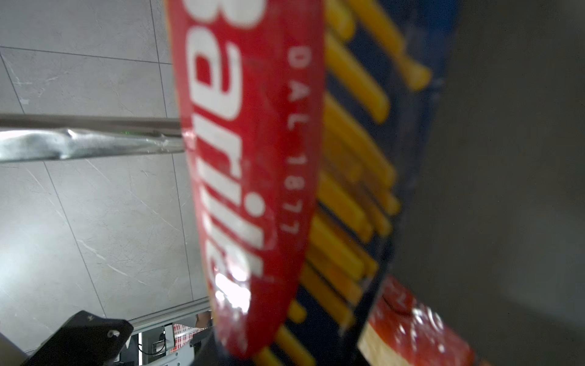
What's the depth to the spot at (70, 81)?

approx. 41.8 cm

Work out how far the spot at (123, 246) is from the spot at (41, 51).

approx. 45.3 cm

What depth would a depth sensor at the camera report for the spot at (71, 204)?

approx. 50.1 cm

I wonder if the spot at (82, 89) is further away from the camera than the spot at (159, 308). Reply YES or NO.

NO

